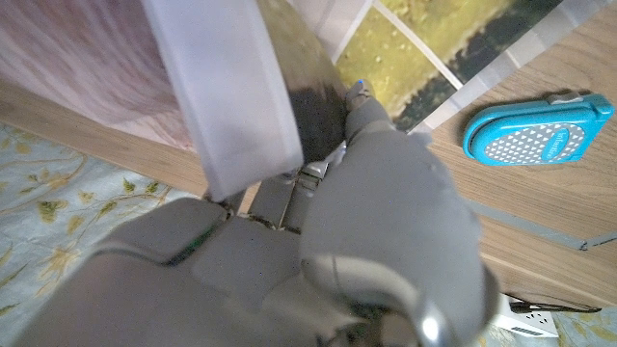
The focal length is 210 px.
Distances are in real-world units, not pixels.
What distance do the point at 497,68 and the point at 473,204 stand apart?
0.595 ft

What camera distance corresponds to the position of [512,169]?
237 millimetres

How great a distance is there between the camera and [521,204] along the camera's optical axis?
272mm

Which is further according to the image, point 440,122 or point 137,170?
point 137,170

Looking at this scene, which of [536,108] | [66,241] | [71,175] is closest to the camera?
[536,108]

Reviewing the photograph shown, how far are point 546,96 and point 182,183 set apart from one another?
1.835 feet

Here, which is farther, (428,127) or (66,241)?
(66,241)

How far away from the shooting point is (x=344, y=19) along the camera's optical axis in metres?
0.16

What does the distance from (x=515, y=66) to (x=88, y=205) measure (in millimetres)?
698

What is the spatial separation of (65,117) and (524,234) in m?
0.78

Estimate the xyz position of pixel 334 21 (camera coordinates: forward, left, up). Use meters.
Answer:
(0.163, -0.016, 0.112)

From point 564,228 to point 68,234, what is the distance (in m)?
0.81

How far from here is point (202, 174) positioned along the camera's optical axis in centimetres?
41.6

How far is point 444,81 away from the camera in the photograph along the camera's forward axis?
0.571 feet

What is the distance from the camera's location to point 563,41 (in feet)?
0.50

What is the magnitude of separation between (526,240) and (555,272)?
0.11m

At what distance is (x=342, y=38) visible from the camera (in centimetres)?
16.8

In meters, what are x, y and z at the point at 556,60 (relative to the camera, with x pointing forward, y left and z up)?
(0.161, -0.183, 0.084)

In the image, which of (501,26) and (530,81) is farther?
(530,81)

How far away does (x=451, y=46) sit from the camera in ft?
0.52

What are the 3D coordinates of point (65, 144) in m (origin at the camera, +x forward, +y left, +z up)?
(0.467, 0.539, 0.074)

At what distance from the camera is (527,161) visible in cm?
19.2

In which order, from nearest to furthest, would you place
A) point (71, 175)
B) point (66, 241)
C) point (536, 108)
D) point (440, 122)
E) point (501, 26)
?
point (501, 26), point (536, 108), point (440, 122), point (66, 241), point (71, 175)
